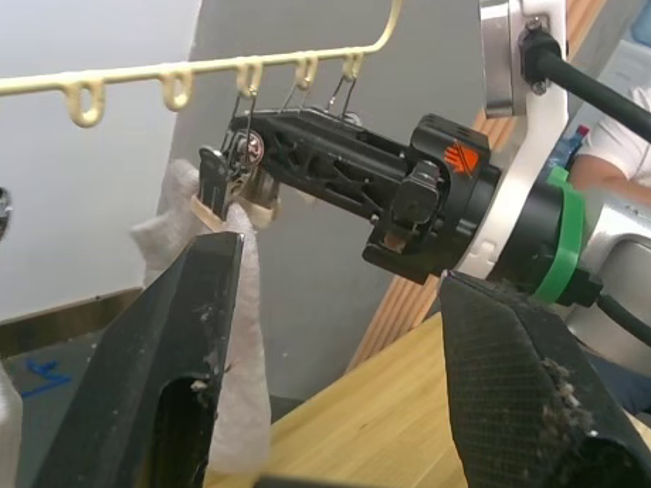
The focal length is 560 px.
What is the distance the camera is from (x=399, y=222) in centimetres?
20.9

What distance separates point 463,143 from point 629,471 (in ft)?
0.53

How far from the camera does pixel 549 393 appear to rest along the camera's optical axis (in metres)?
0.07

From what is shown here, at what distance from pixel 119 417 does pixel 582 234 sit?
0.647 ft

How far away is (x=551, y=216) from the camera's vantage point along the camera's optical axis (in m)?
0.21

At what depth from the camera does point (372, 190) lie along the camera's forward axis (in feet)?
0.68

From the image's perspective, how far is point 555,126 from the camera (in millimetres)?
194

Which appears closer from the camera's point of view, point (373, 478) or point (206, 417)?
point (206, 417)

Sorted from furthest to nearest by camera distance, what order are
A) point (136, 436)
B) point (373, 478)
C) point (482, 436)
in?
point (373, 478), point (482, 436), point (136, 436)

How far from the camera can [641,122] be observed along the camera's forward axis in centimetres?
15.6

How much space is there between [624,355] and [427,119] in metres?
0.12

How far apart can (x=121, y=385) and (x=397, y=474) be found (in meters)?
0.41

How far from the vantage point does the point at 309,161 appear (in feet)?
0.68

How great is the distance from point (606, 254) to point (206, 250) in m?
0.18

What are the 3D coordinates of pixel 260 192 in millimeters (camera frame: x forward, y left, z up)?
(222, 26, 21)

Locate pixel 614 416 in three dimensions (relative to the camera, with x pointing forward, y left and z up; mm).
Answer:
(66, -33, -20)

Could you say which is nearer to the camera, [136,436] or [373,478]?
[136,436]

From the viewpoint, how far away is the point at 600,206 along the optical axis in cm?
21.8

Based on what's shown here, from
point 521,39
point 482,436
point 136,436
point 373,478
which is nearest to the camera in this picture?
point 136,436

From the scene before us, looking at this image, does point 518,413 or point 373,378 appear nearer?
point 518,413

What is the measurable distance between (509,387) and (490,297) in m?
0.02

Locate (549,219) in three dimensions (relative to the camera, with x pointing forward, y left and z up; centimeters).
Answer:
(20.9, -8.2, 0.9)

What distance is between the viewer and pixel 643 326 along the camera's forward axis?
0.681 ft
